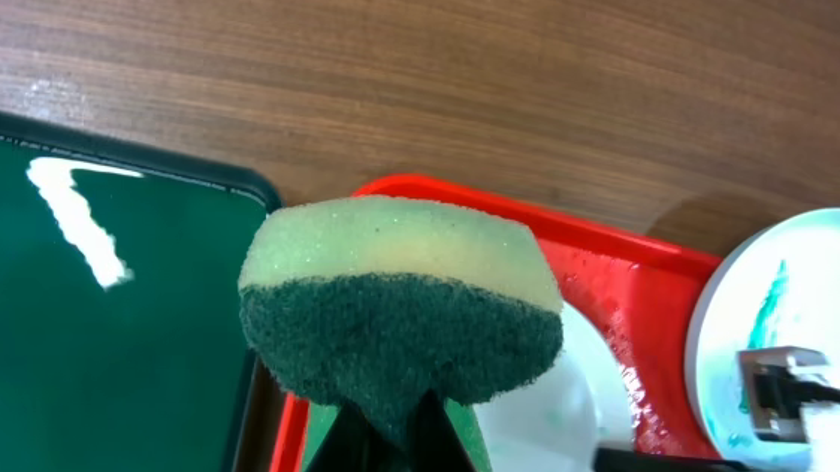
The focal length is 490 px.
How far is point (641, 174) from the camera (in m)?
0.321
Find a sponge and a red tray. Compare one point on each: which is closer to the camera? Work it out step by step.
Sponge: pixel (402, 302), depth ≈ 7.7 cm
Red tray: pixel (631, 278), depth ≈ 31.2 cm
Compare the depths: 7.7 < 31.2
Answer: sponge
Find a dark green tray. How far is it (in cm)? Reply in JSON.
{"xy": [87, 366], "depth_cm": 24.3}
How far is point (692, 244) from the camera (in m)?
0.327
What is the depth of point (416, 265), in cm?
7.6
